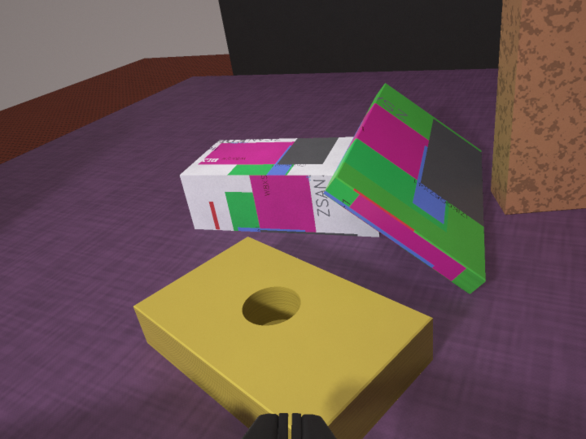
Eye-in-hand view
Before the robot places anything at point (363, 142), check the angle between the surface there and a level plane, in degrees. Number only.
39
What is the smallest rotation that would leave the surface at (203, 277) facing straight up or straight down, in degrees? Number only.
0
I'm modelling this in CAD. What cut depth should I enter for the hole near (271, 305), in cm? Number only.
1.7
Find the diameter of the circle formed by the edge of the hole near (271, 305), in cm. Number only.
2.2
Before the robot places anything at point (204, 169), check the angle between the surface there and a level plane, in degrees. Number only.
0
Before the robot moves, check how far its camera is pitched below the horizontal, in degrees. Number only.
29
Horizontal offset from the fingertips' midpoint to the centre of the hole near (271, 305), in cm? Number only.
6.3
